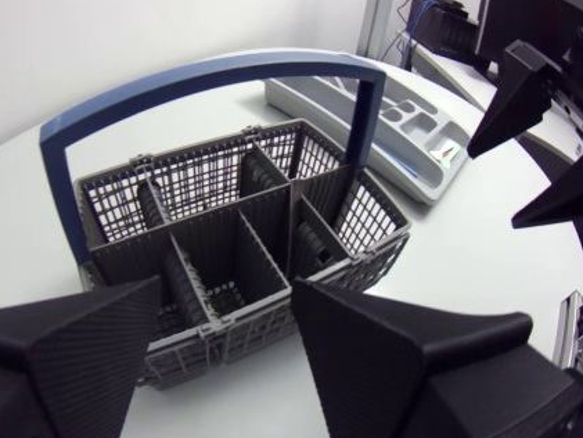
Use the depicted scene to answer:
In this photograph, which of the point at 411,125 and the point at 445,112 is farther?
the point at 445,112

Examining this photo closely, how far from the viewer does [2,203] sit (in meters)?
0.295

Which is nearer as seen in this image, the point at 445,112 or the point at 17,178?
the point at 17,178

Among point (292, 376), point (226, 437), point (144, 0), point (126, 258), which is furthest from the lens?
point (144, 0)

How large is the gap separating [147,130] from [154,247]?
321 mm

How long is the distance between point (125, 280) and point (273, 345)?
14.3cm

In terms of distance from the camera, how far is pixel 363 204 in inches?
10.50

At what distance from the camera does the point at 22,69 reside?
1.135 feet

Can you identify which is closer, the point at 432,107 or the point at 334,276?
the point at 334,276

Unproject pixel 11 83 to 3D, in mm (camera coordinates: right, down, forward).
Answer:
(-469, -237, 341)

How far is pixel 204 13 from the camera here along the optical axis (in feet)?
1.942

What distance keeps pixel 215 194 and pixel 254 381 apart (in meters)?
0.178

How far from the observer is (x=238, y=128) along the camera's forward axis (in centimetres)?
47.6

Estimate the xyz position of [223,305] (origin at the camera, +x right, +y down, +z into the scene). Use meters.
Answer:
(-0.058, 0.077, 0.267)

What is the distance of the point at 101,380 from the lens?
0.056 meters

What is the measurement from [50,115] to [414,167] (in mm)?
662

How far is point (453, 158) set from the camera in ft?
1.698

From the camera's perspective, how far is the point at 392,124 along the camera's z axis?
0.472 meters

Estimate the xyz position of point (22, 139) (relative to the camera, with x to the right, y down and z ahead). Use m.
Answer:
(-0.459, -0.139, 0.385)

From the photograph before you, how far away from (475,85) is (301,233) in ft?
3.584

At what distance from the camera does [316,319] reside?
0.299ft

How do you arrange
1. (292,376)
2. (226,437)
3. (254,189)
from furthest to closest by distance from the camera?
(254,189)
(292,376)
(226,437)

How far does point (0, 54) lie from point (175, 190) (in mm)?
435
